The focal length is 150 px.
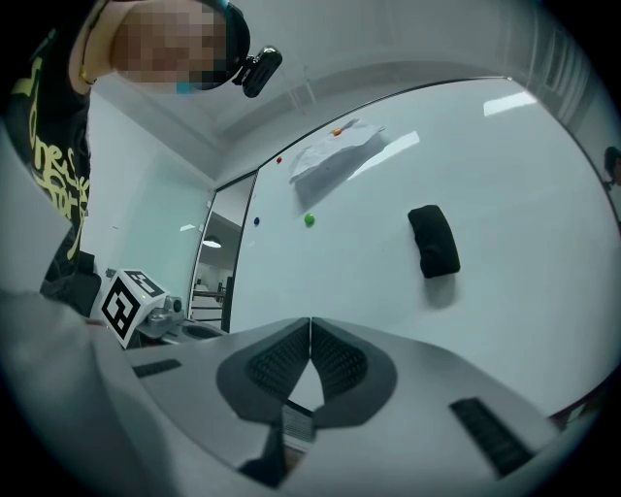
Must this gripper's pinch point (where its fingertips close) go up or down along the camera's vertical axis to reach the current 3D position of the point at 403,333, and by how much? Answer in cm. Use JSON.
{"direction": "down", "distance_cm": 8.5}

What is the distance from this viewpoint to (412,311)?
0.192 m

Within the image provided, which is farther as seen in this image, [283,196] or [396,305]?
[283,196]

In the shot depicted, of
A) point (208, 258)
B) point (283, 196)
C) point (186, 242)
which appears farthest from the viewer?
point (208, 258)

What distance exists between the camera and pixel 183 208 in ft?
4.357

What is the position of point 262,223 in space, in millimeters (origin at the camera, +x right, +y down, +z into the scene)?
(-171, -82, 511)

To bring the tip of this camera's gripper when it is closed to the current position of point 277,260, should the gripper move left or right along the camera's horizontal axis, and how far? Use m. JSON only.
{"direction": "left", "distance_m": 0.087}

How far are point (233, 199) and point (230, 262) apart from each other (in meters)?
1.974

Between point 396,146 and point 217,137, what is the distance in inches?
110.95

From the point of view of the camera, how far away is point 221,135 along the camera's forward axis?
1845 millimetres

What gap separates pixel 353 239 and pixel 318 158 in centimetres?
30.1

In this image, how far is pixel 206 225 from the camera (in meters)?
1.590

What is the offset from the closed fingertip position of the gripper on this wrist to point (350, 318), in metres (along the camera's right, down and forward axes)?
(0.082, 0.080, 0.141)

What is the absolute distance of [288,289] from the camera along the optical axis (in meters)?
0.354

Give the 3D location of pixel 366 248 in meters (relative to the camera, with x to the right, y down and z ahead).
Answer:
(0.108, 0.005, 0.270)

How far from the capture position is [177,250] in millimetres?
1229

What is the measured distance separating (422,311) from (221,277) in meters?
4.258

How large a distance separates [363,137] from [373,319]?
42.8 centimetres

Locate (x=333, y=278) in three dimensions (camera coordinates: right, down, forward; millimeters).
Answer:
(48, 65, 293)

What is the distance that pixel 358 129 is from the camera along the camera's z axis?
1.197ft

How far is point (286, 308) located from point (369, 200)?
0.315 m

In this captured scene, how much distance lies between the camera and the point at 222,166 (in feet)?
6.347

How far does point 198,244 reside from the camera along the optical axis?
1.477 meters

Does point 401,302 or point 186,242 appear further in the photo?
point 186,242

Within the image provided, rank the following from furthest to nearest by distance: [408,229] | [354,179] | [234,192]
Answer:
[234,192] > [354,179] > [408,229]

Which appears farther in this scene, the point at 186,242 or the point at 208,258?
the point at 208,258

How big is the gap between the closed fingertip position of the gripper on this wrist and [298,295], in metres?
0.235
